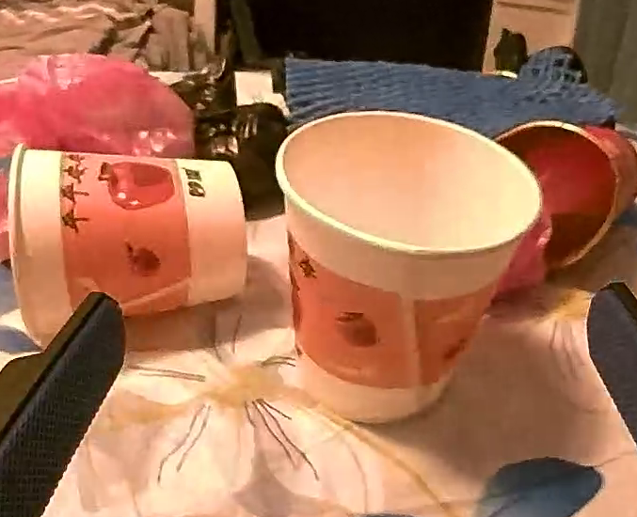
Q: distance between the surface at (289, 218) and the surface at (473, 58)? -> 134.9 centimeters
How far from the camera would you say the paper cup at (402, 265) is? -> 13.0 centimeters
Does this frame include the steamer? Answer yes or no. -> No
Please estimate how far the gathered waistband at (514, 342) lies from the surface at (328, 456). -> Not in frame
